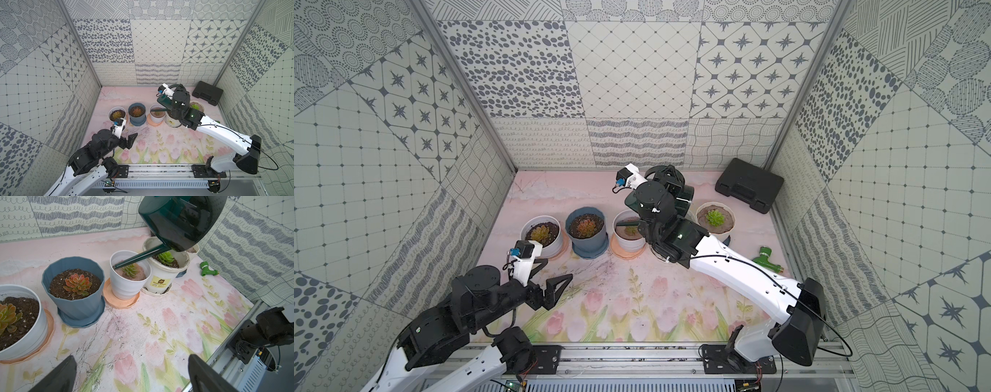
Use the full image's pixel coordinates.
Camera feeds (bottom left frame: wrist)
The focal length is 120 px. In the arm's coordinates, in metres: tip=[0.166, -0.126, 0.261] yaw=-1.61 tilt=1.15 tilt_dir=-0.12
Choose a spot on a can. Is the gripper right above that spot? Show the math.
Can: pixel (180, 220)
Spot straight below the gripper: (113, 384)
Offset right in the image ≈ 0.094 m
Offset up in the image ≈ 0.236 m
Image right, in the arm's axes = (cos(yaw), sin(yaw)) = (cos(-1.61), sin(-1.61)) = (-0.039, -0.999)
Image up, in the arm's axes = (-sin(yaw), cos(yaw)) = (0.999, -0.039)
Move = offset right × image right + offset up × image up = 0.094 × (-0.039, -0.999) + 0.236 × (0.999, -0.039) = (0.232, -0.103) m
Goal = tip + move = (0.166, -0.126) + (0.232, -0.103) = (0.398, -0.229) m
Distance to move = √(0.232² + (-0.103)²) = 0.254 m
Lined up (within 0.02 m)? 0.254 ≥ 0.02, so no
